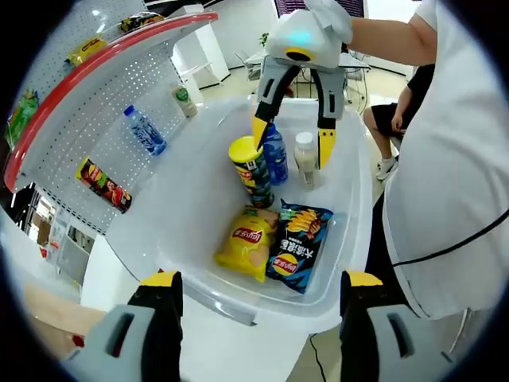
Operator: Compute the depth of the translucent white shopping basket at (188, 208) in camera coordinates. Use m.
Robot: around 0.292 m
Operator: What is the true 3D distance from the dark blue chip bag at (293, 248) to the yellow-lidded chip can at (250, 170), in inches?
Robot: around 7.2 in
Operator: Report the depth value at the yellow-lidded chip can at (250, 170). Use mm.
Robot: around 333 mm
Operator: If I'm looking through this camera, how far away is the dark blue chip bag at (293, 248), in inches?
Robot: around 13.2 in
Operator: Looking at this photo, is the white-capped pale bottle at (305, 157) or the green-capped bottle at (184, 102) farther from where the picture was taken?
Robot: the green-capped bottle
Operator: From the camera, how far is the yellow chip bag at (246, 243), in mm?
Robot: around 346 mm
